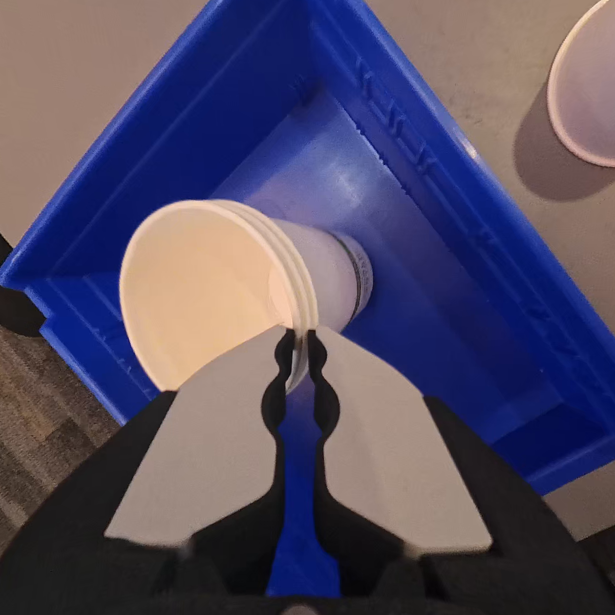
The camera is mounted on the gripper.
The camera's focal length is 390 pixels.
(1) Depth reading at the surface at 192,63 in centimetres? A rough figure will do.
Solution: 19 centimeters.
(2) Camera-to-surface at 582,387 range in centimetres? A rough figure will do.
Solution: 21 centimeters.
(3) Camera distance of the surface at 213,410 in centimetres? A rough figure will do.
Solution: 9 centimeters.
